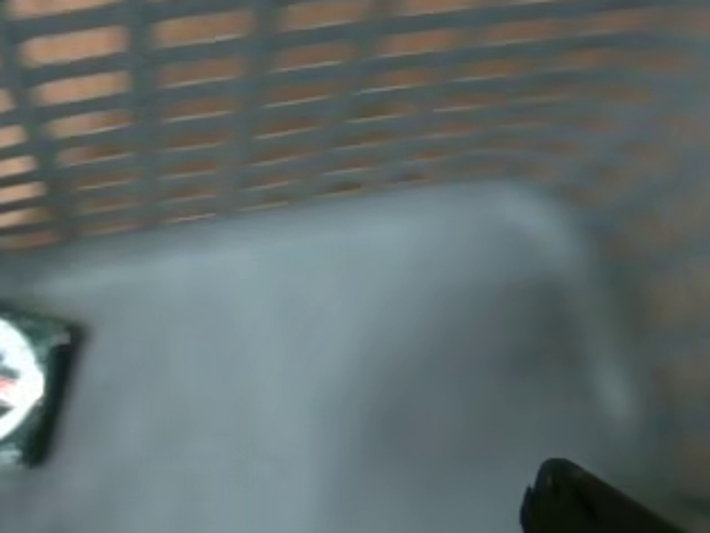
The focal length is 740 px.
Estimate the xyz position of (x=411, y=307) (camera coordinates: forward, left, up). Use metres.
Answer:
(0.370, -0.026, -0.020)

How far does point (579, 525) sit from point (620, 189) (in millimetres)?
301

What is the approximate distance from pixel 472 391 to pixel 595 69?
15.6cm

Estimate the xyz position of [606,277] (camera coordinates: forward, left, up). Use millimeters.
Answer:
(381, -118, -5)

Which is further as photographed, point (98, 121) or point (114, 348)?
point (114, 348)

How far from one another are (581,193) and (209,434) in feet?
0.695

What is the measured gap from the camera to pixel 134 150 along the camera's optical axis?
0.259 metres

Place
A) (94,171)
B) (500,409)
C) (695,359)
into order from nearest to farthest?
(94,171)
(695,359)
(500,409)

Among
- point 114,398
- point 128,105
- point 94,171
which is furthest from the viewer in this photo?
point 114,398

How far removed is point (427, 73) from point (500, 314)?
0.154 metres

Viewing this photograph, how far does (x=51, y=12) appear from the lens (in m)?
0.175

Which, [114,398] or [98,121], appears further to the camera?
[114,398]

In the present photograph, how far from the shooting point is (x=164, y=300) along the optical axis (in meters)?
0.339

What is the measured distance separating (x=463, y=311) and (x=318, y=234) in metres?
0.080

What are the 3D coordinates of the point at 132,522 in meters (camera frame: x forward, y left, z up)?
(0.313, 0.097, -0.112)

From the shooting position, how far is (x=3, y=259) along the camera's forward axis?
0.321 m

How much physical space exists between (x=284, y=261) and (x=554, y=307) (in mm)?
136

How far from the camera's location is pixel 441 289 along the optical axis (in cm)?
37.5

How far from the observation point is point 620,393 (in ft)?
1.234

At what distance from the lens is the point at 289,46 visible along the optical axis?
223mm

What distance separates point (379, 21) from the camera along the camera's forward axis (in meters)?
0.225

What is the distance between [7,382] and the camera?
291 mm

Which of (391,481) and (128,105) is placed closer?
(128,105)
